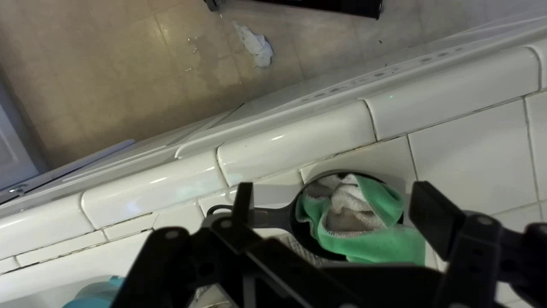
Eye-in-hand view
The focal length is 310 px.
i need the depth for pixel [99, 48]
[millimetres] 1221 mm
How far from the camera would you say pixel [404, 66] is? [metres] 0.404 m
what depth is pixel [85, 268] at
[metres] 0.357 m
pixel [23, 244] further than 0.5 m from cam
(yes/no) no
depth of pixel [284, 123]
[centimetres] 32.1 cm
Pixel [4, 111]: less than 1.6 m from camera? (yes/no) yes
